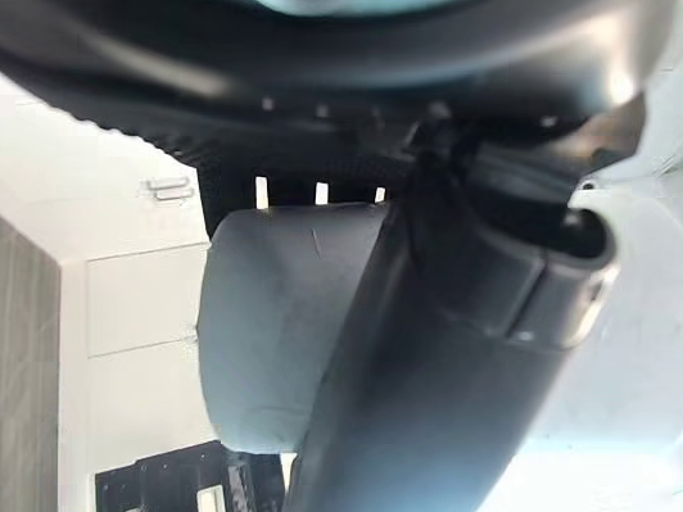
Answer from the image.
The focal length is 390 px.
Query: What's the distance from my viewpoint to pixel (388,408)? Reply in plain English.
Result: It's roughly 7.1cm from the lens.
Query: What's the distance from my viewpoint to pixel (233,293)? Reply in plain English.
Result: It's roughly 10.6cm from the lens.
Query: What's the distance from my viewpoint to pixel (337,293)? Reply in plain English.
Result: It's roughly 9.9cm from the lens.
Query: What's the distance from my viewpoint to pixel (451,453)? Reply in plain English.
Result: It's roughly 7.3cm from the lens.
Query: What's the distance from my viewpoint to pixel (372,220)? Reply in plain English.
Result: It's roughly 11.0cm from the lens.
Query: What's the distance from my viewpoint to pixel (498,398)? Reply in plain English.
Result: It's roughly 6.8cm from the lens.
